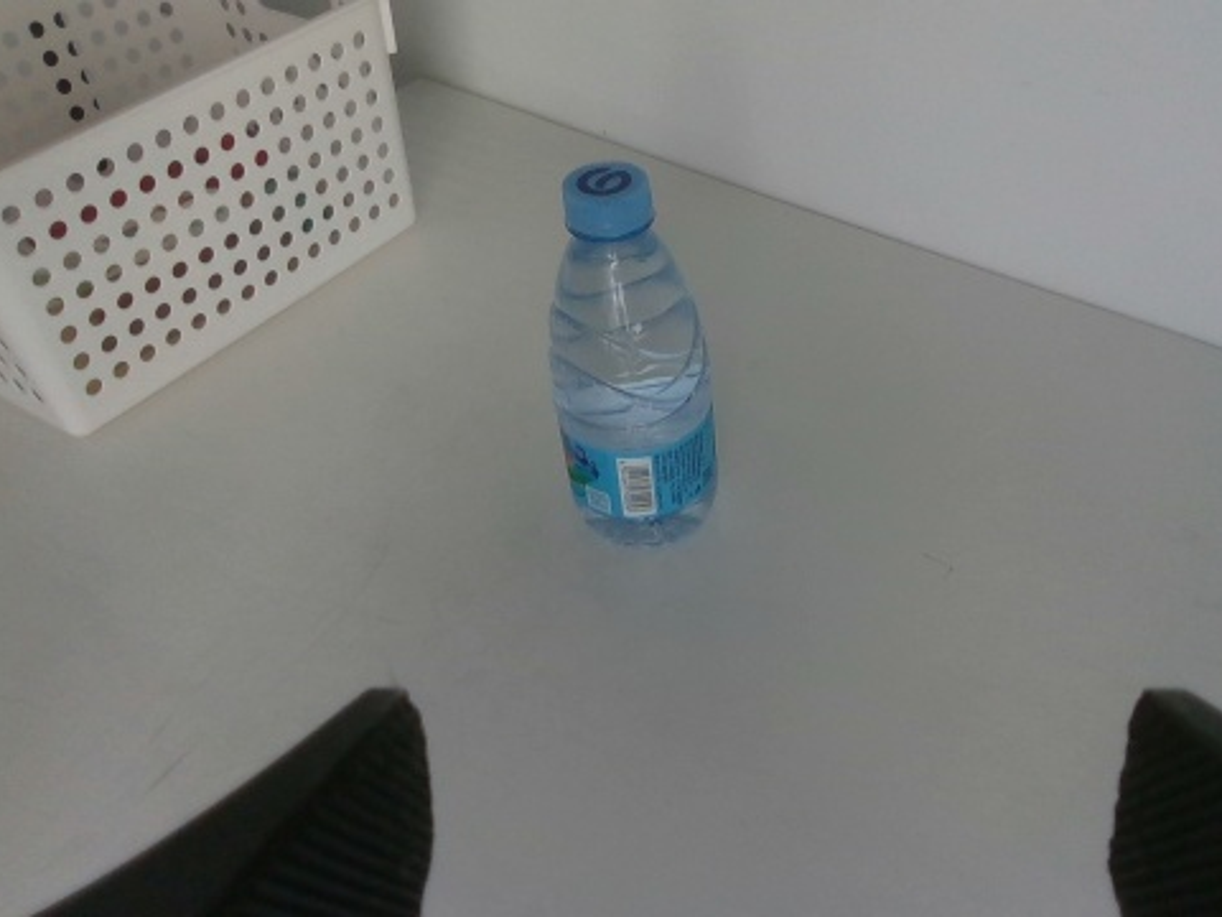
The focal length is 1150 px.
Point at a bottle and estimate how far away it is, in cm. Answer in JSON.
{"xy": [635, 357], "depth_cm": 43.2}
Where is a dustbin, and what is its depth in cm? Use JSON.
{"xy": [156, 230], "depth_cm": 54.7}
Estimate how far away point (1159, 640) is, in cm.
45.0
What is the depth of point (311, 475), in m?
0.540
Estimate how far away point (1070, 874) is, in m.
0.379
